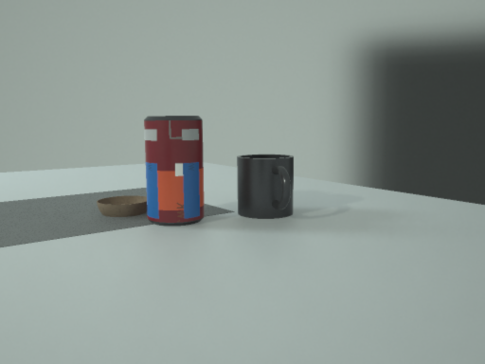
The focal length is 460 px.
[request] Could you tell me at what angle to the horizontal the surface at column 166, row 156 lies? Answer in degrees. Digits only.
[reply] 90
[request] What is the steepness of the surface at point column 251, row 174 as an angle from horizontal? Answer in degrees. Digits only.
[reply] 90
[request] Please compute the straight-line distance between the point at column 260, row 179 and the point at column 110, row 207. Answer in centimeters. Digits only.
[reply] 18.4
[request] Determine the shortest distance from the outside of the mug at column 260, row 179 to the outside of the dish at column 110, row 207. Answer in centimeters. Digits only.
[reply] 11.2
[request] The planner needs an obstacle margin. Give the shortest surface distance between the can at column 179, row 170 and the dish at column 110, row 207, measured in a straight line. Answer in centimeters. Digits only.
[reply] 2.2
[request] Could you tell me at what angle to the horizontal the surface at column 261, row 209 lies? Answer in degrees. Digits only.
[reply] 89
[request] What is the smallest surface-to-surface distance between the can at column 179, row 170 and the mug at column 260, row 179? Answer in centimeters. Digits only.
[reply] 4.7
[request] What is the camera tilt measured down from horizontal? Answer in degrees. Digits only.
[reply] 8
